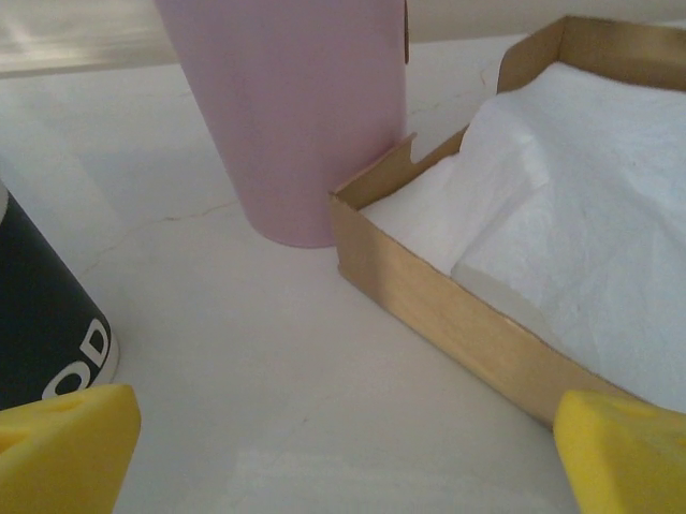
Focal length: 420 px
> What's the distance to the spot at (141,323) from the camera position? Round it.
22cm
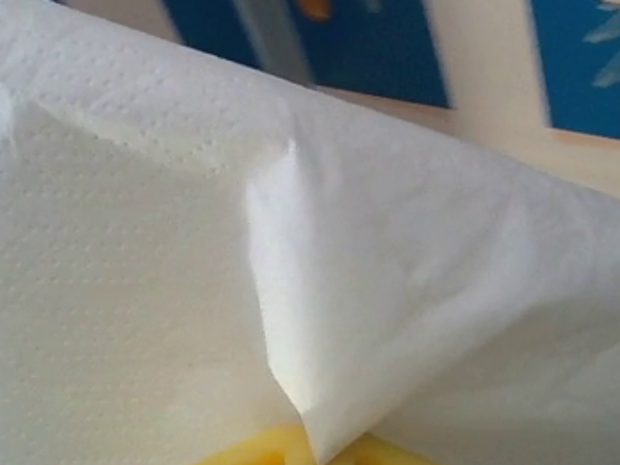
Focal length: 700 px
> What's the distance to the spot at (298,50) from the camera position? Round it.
96cm
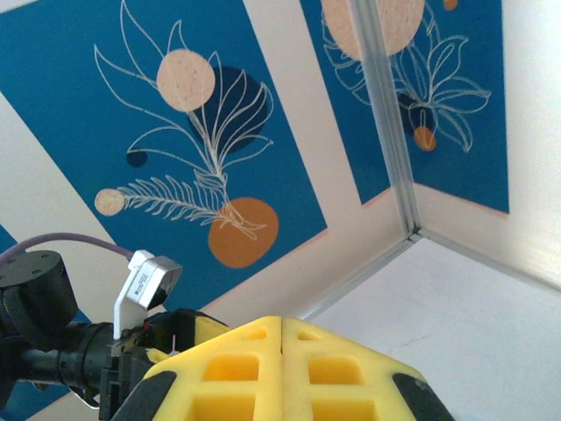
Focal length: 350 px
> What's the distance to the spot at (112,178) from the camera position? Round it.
60cm
